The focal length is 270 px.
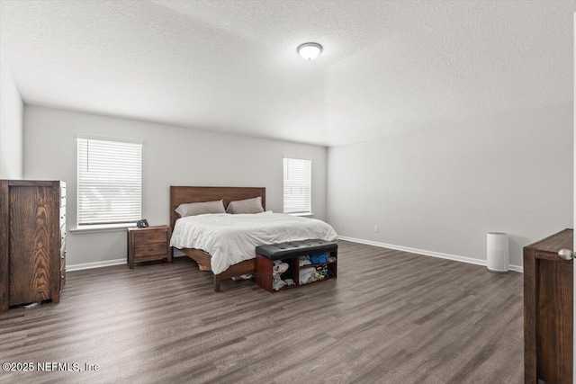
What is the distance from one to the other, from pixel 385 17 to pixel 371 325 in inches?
101

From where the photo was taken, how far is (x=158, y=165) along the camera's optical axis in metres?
4.82

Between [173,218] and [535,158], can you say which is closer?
[535,158]

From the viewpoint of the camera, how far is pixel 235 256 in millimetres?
3242

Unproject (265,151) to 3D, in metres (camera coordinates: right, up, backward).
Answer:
(-0.52, 0.91, -6.14)

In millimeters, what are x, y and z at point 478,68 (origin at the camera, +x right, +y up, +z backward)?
(2074, 1343, -2975)

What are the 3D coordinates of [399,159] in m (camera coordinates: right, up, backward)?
(2.27, 0.66, -5.57)

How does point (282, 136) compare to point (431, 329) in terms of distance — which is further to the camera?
point (282, 136)

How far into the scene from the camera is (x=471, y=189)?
454 cm

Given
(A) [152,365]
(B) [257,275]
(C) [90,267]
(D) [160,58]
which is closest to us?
(A) [152,365]

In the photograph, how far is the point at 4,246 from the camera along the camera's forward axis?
2.58 meters

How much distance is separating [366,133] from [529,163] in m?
2.63

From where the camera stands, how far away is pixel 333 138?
20.2ft

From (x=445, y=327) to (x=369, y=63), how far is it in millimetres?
2668

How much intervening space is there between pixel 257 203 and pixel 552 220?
4672mm

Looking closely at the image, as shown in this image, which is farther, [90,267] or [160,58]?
[90,267]

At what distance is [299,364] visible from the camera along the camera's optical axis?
6.06ft

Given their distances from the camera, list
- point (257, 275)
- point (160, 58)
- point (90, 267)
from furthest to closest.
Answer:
point (90, 267), point (257, 275), point (160, 58)

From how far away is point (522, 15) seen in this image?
7.15ft

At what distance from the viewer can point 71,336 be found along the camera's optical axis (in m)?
2.19

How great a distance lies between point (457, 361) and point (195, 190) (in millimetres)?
4502

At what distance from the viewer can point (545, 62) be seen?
2.81 meters

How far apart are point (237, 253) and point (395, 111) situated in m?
3.26
